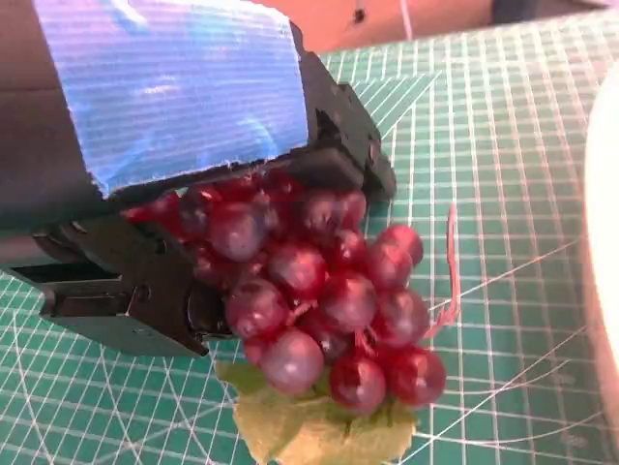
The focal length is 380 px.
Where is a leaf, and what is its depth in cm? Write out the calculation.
Position in the image: (319, 436)
Edge pixels: (233, 410), (412, 436)
Size in pixels = sqrt((412 - 233)^2 + (436 - 410)^2) = 181 px
Physical size ≈ 6.0 cm
Depth = focal length * physical size / size in pixels = 380 * 6.0 / 181 = 12.6 cm
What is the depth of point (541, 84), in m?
0.200
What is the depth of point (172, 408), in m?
0.150
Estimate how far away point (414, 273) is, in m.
0.156
